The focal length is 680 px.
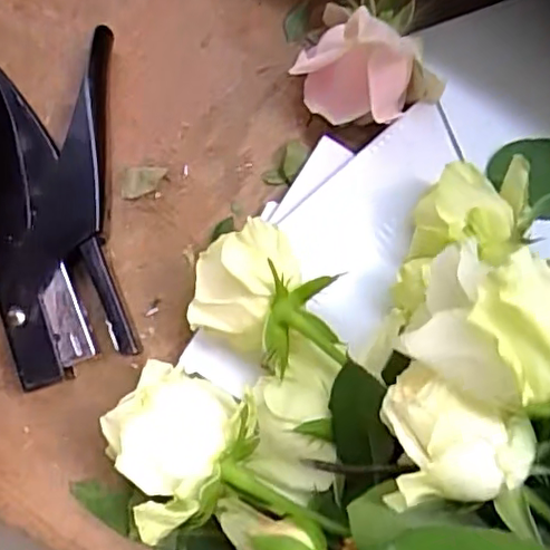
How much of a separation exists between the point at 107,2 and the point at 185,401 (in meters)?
0.187

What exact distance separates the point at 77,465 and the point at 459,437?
0.172 metres

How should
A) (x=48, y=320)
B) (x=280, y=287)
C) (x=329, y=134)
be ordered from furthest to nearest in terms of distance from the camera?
(x=329, y=134) → (x=48, y=320) → (x=280, y=287)

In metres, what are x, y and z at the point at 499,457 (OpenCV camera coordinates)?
(0.065, 0.053, 0.199)

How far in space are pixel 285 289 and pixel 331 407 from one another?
0.047 meters

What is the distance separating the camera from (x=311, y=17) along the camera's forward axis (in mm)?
321

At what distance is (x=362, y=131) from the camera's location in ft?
1.027

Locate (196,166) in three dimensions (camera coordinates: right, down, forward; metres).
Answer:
(-0.036, -0.049, 0.312)

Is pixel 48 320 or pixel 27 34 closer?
pixel 48 320

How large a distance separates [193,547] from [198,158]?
170mm

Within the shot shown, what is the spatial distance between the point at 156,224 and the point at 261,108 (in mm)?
73

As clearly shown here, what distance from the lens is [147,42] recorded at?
0.320 m

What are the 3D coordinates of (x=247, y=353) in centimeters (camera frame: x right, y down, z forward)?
(-1.2, 3.3, 28.8)

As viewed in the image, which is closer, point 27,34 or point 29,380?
point 29,380

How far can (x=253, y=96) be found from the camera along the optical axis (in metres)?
0.318

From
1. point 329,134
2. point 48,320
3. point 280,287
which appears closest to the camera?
point 280,287

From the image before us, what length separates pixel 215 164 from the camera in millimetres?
313

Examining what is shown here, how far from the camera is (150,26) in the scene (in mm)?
320

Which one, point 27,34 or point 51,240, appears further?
point 27,34

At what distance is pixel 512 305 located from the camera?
18.2 centimetres

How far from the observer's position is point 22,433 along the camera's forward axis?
29.7cm

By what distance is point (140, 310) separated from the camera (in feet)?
0.999

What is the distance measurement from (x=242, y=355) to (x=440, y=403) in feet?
0.350
